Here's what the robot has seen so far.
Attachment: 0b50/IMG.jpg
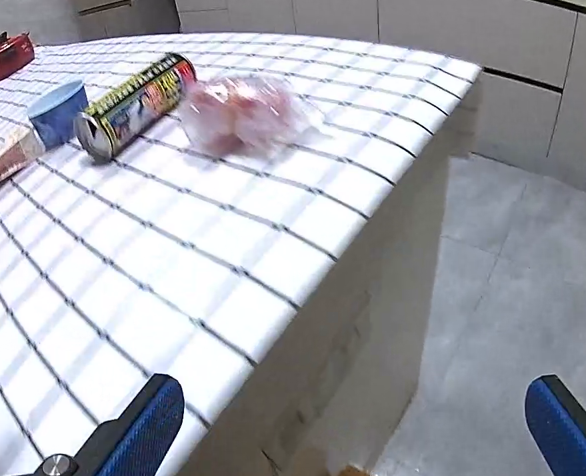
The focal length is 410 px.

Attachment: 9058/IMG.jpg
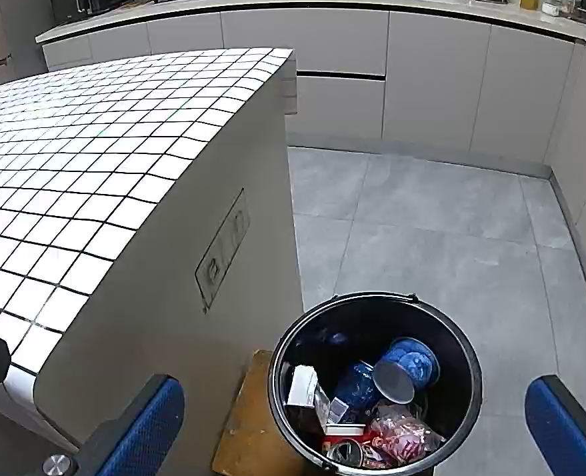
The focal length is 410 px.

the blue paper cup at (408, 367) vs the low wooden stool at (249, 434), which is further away The low wooden stool.
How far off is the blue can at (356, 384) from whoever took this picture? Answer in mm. 541 millimetres.
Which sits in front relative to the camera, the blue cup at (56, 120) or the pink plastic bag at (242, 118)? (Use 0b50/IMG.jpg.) The pink plastic bag.
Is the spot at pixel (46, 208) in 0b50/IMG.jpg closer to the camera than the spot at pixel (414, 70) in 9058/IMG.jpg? Yes.
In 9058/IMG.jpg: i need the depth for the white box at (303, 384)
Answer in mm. 465 millimetres.
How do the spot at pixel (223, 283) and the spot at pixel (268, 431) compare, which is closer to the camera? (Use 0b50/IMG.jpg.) The spot at pixel (223, 283).
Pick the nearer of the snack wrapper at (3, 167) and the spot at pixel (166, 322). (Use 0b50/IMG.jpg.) The spot at pixel (166, 322).
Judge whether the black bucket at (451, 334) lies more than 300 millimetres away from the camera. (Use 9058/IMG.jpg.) Yes.
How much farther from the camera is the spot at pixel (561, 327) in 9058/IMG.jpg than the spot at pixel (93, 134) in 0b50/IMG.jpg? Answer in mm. 828 millimetres.
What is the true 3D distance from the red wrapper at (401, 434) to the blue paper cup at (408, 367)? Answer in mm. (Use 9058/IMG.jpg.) 86 millimetres.
